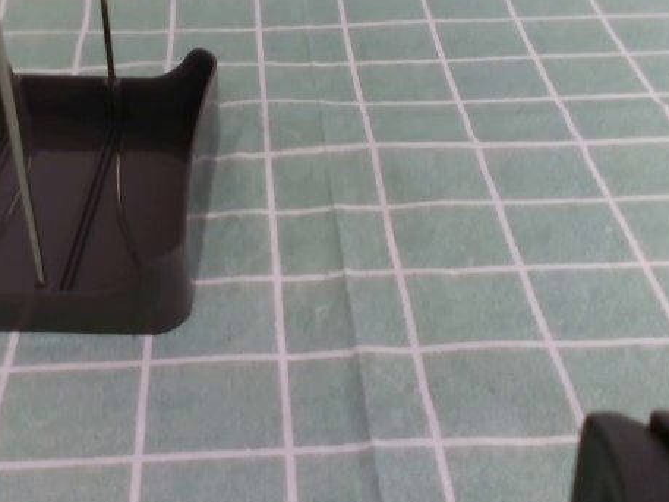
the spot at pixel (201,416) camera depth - 28.9 cm.
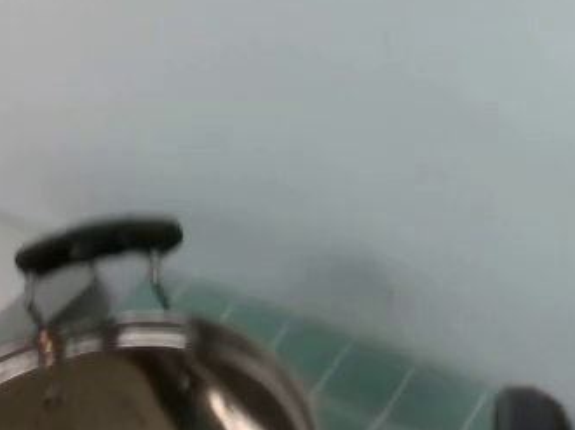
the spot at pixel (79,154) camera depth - 69.6 cm.
